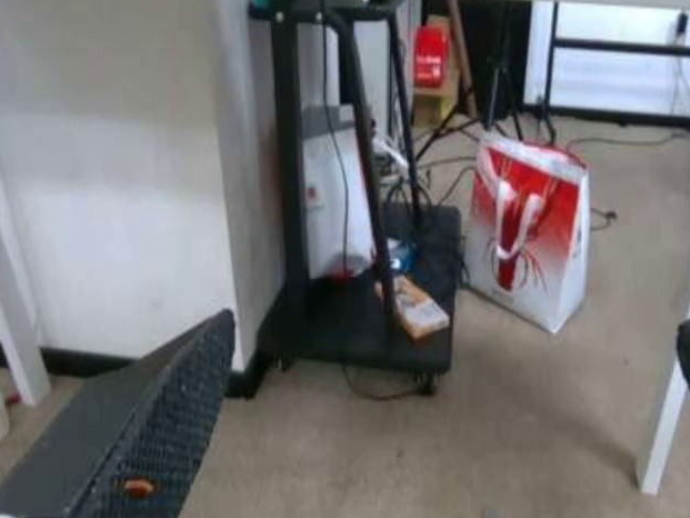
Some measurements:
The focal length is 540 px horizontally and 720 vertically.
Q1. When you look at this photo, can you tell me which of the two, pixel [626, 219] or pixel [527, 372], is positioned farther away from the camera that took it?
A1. pixel [626, 219]

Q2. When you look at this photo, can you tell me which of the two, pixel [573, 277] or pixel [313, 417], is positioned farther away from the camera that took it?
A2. pixel [573, 277]

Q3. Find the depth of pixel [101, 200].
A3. 107.6 cm

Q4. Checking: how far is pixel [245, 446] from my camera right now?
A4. 106.0 cm

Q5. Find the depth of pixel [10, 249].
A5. 113.1 cm

